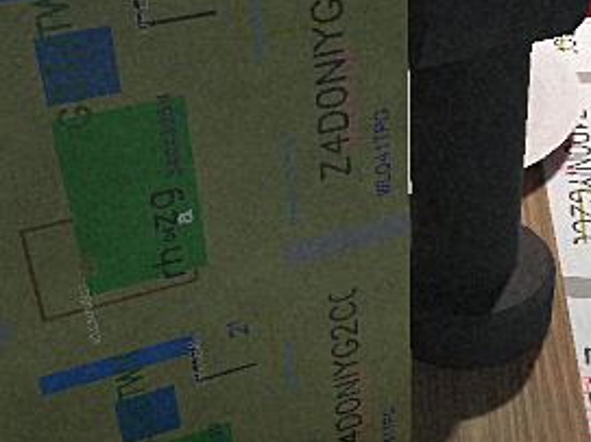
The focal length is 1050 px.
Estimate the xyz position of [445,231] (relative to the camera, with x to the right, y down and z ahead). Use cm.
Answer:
(6.8, 0.5, 47.5)

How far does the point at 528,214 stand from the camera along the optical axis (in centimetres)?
59.6

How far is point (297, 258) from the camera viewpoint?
0.377m

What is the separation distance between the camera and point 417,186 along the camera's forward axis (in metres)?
0.476

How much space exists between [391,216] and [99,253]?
0.336 ft

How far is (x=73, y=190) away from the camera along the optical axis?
33.3cm

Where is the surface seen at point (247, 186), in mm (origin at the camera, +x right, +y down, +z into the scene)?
(-16, -12, 353)

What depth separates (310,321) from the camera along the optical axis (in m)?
0.397

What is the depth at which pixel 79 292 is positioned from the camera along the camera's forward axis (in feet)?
1.168

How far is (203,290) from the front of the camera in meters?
0.372

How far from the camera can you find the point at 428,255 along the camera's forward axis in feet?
1.612
